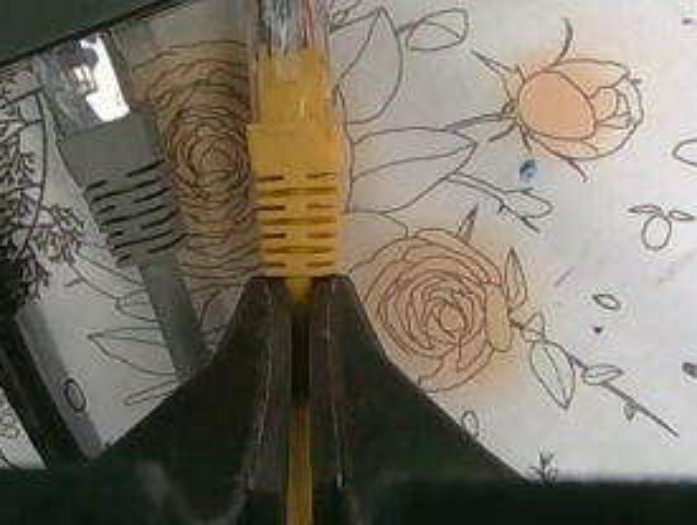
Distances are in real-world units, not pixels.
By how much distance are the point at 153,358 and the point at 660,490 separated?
0.136 meters

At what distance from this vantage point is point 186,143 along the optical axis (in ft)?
0.510

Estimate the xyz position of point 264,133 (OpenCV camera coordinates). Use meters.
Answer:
(-0.011, -0.017, 0.132)

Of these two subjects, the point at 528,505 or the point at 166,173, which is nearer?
the point at 528,505

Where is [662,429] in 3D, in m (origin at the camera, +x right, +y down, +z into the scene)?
(0.051, 0.027, 0.167)

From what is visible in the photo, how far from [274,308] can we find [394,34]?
1.94 inches

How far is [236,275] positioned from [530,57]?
0.189 feet

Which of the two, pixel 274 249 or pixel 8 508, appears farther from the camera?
pixel 274 249

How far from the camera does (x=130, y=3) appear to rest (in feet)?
0.400

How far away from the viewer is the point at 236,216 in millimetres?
158

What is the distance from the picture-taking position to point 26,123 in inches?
6.10

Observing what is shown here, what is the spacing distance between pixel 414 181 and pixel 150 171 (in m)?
0.041

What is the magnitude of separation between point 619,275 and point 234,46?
0.231 feet

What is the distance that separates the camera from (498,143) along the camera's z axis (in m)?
0.155

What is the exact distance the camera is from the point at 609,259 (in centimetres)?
16.0

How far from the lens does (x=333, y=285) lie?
13.8cm

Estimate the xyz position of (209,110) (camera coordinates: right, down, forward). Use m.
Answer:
(-0.022, -0.024, 0.154)

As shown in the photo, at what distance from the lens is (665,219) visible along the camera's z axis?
158 millimetres

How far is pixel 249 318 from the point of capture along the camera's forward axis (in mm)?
123

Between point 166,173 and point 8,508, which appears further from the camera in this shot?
point 166,173

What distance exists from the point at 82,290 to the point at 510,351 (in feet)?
0.230
